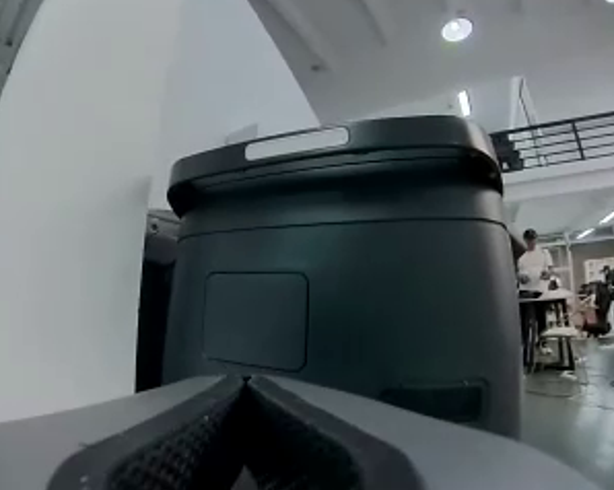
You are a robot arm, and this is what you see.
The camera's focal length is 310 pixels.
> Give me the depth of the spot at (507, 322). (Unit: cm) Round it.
37 centimetres
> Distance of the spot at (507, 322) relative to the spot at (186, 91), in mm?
1923 millimetres
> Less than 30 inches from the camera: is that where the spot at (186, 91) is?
no
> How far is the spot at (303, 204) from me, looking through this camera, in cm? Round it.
42 centimetres
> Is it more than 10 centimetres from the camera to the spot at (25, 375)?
yes
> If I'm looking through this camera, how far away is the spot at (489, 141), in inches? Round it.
15 inches
